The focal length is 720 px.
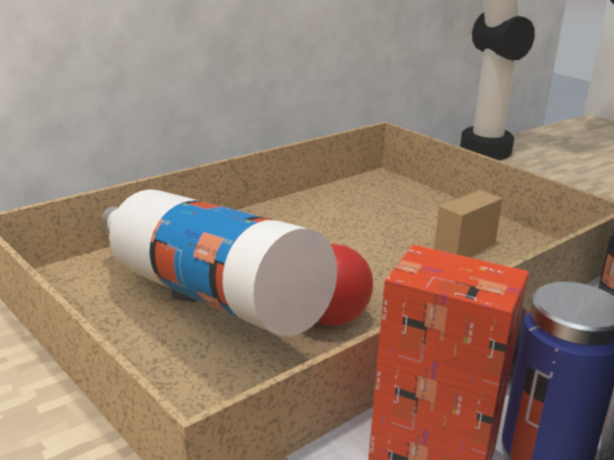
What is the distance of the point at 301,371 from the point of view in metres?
0.525

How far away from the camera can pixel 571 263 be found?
30.03 inches

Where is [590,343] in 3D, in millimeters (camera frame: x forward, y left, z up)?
(479, -191, -76)

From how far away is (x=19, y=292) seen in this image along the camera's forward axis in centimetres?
68.0

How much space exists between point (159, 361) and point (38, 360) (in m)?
0.108

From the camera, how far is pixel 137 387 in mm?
510

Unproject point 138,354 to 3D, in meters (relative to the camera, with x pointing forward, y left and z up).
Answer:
(0.657, 0.153, -0.113)

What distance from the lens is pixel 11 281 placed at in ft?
2.273

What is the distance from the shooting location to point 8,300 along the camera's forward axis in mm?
719

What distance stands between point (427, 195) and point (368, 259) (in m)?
0.225

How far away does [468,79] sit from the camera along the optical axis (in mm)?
1354

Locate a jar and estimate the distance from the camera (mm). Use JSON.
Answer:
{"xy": [564, 373], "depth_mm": 490}

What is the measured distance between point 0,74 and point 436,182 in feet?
1.931

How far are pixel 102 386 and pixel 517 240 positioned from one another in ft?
1.807

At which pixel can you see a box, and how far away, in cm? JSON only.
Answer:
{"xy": [444, 356], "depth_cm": 48.0}

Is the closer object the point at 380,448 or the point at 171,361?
the point at 380,448

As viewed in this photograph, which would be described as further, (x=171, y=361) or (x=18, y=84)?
(x=18, y=84)

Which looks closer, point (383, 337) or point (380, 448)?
point (383, 337)

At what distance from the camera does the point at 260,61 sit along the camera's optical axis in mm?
1053
